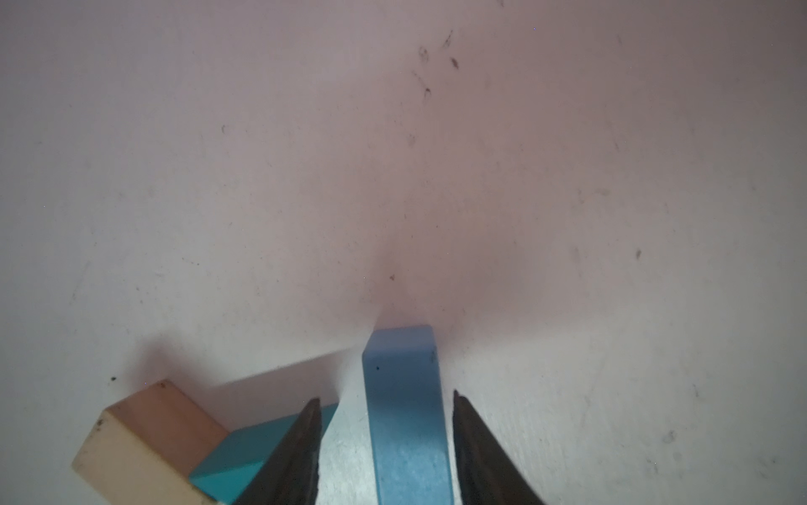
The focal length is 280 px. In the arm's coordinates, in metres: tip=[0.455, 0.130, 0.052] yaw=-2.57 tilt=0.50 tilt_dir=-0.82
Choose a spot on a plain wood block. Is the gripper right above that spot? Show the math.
Plain wood block: pixel (152, 435)
Where the gripper would land: (401, 367)
Offset right in the picture ~ -0.104 m
Offset up in the picture ~ -0.023 m
Picture right, in the arm's axes = (cos(yaw), sin(yaw)) = (cos(-2.57), sin(-2.57)) = (-0.841, -0.541)
Picture up, in the arm's axes = (-sin(yaw), cos(yaw)) = (0.541, -0.841)
Move = offset right * picture right + offset up * picture up = -0.104 * (-0.841, -0.541) + (-0.023) * (0.541, -0.841) = (0.075, 0.076) m
Target = tip + move = (0.455, 0.130) + (0.075, 0.076) = (0.530, 0.206) m
Distance to move = sqrt(0.075**2 + 0.076**2) = 0.107 m
Lined up (within 0.02 m)? 0.107 >= 0.02, so no
